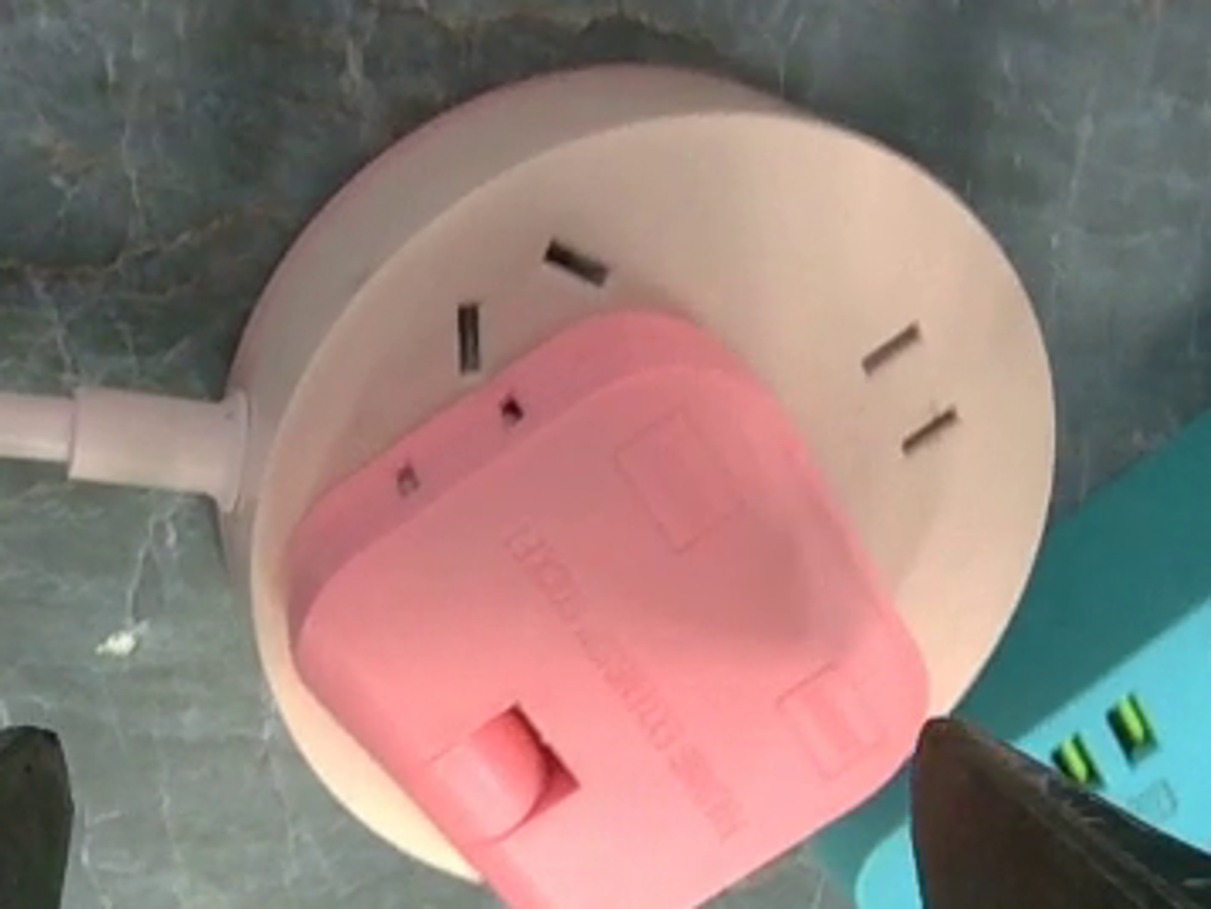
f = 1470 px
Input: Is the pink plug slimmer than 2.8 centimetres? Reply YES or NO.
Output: NO
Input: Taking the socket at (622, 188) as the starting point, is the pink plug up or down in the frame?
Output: down
